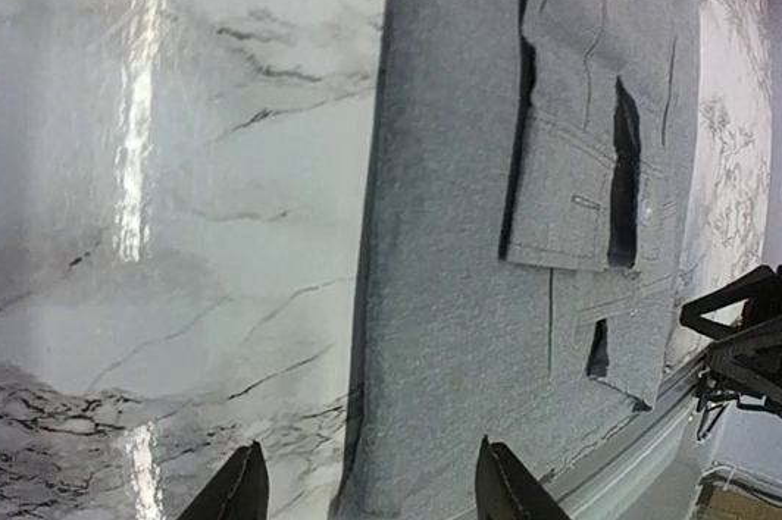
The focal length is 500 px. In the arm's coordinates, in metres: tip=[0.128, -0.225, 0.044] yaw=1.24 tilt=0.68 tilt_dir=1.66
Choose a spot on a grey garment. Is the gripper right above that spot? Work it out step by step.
Grey garment: pixel (474, 342)
Spot straight below the gripper: (280, 391)
Error right in the image ≈ 0.075 m
Error up in the image ≈ -0.007 m, after correcting for the viewing angle (in raw pixels, the point is above the landing spot)
Image right, in the arm's axes = (cos(yaw), sin(yaw)) = (cos(1.24), sin(1.24)) = (0.325, 0.946)
Image up, in the arm's axes = (-sin(yaw), cos(yaw)) = (-0.946, 0.325)
Move = error right × image right + error up × image up = 0.075 × (0.325, 0.946) + (-0.007) × (-0.946, 0.325) = (0.031, 0.069) m
Goal = tip + move = (0.128, -0.225) + (0.031, 0.069) = (0.159, -0.156) m
Distance to move = √(0.031² + 0.069²) = 0.076 m
Lined up (within 0.02 m)? 0.076 ≥ 0.02, so no
